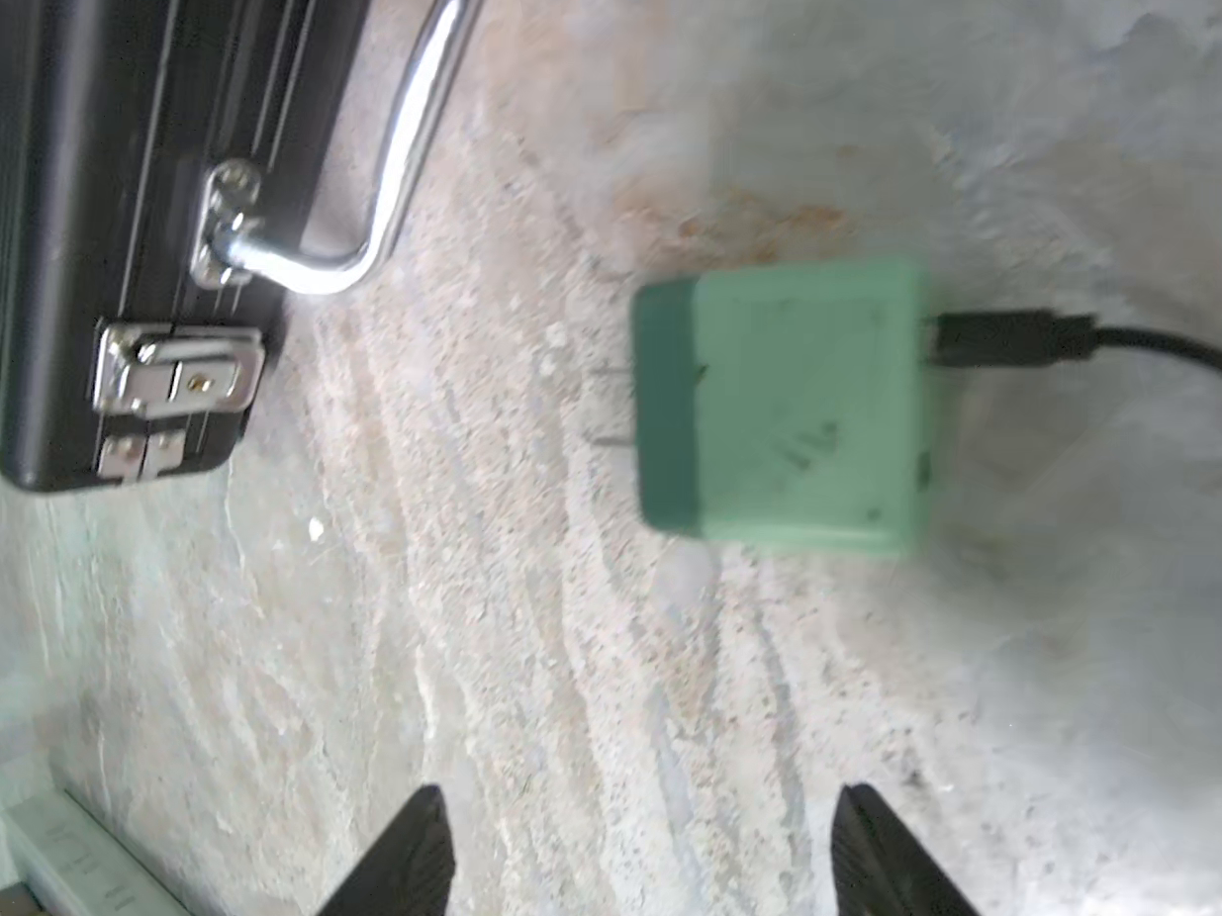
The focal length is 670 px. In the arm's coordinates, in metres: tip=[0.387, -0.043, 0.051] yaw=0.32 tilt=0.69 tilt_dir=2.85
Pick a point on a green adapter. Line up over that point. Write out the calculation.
Green adapter: at (786, 413)
Spot straight below the gripper: (766, 695)
Error right in the picture ≈ 0.013 m
Error up in the picture ≈ 0.055 m
Picture right, in the arm's axes = (cos(yaw), sin(yaw)) = (cos(0.32), sin(0.32)) = (0.949, 0.315)
Picture up, in the arm's axes = (-sin(yaw), cos(yaw)) = (-0.315, 0.949)
Move = error right · picture right + error up · picture up = 0.013 · (0.949, 0.315) + 0.055 · (-0.315, 0.949) = (-0.005, 0.056) m
Target = tip + move = (0.387, -0.043) + (-0.005, 0.056) = (0.382, 0.013) m
Length of the move = √((-0.005)² + 0.056²) = 0.056 m
Lined up to begin with (within 0.02 m)? 0.056 ≥ 0.02, so no
